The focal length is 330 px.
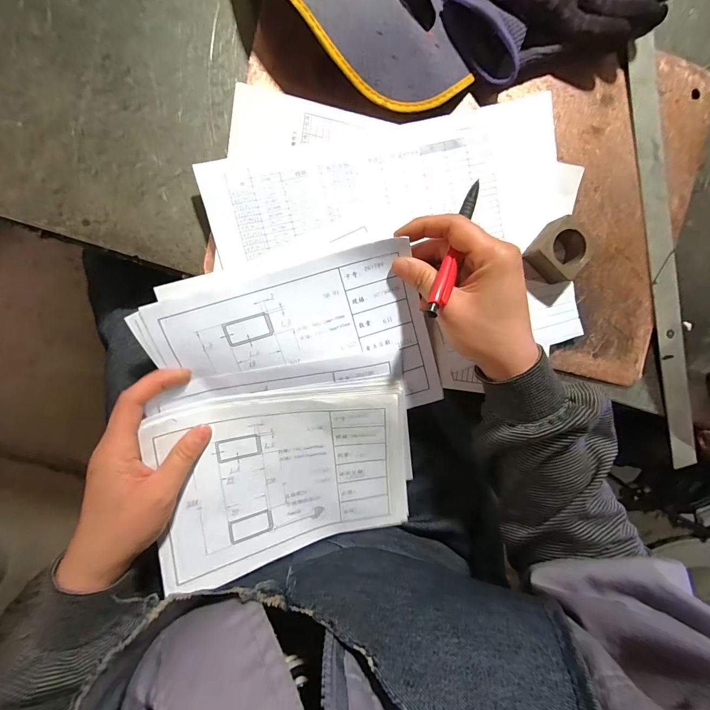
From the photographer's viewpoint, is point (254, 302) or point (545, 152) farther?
point (545, 152)

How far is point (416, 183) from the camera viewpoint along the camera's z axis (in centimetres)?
27.8

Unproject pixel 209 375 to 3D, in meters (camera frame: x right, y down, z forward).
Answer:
(-0.118, 0.016, 0.269)

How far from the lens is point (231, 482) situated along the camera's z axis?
287 mm

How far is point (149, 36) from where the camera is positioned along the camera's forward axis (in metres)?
0.255

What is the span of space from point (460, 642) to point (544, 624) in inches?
2.09

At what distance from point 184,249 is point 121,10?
0.587ft

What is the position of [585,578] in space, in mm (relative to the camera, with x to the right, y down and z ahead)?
(158, 153, 228)

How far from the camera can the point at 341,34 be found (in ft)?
0.781

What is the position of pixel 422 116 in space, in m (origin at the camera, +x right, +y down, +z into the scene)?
(0.056, -0.197, 0.274)

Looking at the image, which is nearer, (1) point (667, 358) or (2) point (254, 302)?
(2) point (254, 302)

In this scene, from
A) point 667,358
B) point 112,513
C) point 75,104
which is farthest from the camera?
point 667,358

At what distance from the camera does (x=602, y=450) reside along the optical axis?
25.3cm

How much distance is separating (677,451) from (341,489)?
1.126 ft

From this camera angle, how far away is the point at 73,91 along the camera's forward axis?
24.8cm

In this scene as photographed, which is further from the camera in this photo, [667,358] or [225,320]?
[667,358]

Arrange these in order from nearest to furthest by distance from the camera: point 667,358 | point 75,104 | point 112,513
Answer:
point 112,513 < point 75,104 < point 667,358

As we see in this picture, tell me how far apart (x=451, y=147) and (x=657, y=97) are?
0.696ft

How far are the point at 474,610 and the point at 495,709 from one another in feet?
0.167

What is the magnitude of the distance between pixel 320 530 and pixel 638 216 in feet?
1.395

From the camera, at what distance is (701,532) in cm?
100.1

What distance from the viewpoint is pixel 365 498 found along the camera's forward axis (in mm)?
322

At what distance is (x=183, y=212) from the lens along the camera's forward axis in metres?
0.267
